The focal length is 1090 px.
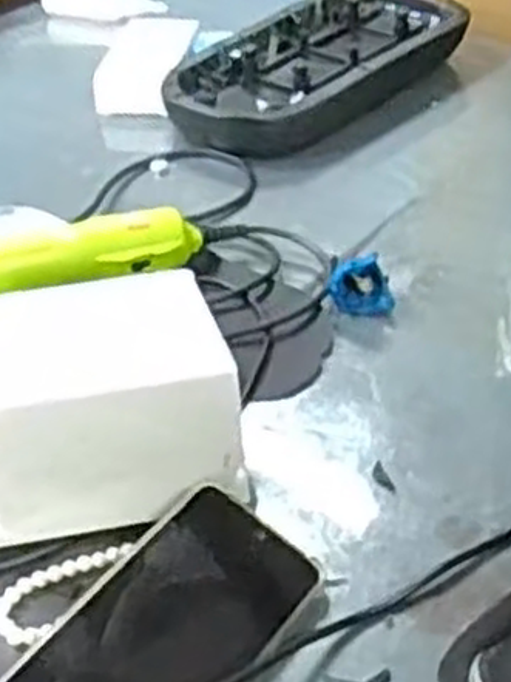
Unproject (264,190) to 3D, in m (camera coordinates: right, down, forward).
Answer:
(0.008, -0.112, 0.833)

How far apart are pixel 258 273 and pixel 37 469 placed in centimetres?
25.2

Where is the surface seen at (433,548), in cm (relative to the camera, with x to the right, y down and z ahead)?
(8.8, 10.3, 53.2)

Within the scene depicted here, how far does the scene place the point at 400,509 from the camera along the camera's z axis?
556mm

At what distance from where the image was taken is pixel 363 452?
599 mm

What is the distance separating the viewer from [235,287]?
726mm

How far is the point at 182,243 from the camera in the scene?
0.733 m

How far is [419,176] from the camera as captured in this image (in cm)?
85.7

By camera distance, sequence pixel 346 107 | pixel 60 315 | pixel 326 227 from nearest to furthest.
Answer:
1. pixel 60 315
2. pixel 326 227
3. pixel 346 107

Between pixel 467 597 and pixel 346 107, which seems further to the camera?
pixel 346 107

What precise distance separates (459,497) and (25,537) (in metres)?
0.223

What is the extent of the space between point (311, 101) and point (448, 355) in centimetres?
30.4

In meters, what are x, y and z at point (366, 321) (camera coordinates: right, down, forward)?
(0.072, -0.012, 0.702)

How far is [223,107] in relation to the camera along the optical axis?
2.943 feet

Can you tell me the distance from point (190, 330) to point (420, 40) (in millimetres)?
529

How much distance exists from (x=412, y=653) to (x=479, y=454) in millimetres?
141

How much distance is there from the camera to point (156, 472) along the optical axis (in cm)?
54.5

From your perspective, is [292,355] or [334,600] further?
[292,355]

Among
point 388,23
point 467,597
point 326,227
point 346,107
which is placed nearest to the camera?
point 467,597

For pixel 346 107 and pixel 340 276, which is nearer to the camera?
pixel 340 276

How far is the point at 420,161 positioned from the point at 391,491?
15.07 inches

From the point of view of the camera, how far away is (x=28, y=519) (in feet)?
1.807

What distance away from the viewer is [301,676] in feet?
1.582
